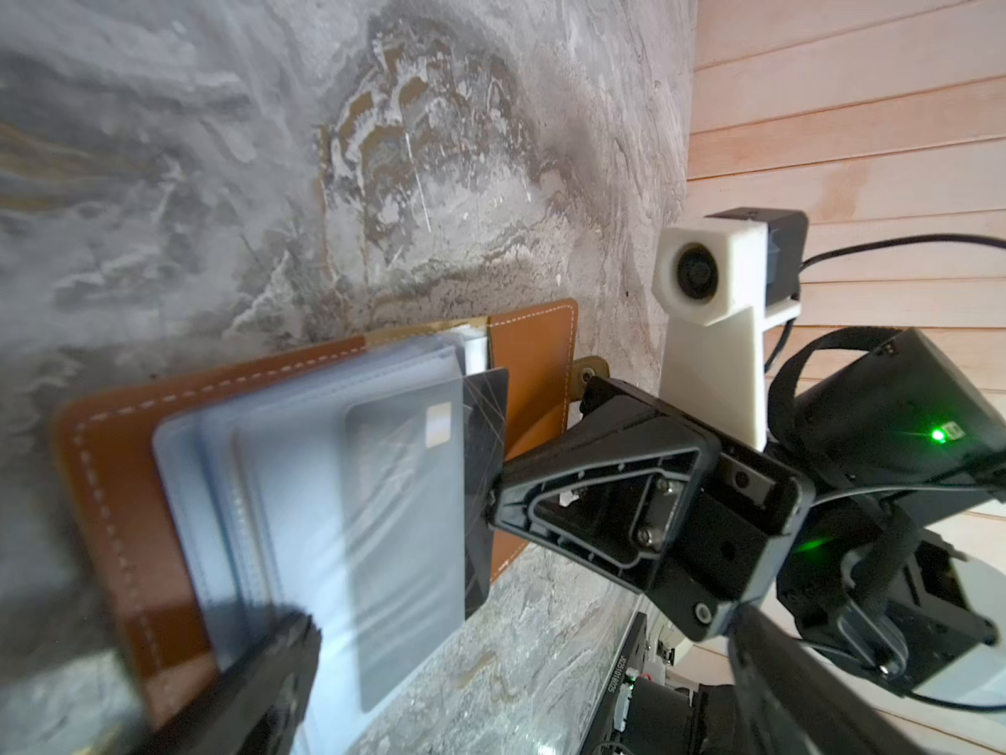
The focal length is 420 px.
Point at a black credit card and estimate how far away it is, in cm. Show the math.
Location: (485, 450)
Opposite edges: (422, 661), (426, 387)
Apparent size = √((426 − 422)² + (661 − 387)²) = 274 px
Physical size ≈ 8.3 cm
Depth = focal length × physical size ÷ apparent size = 420 × 8.3 ÷ 274 = 12.7 cm
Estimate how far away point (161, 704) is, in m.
0.08
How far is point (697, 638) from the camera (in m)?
0.16
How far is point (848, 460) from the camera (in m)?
0.19
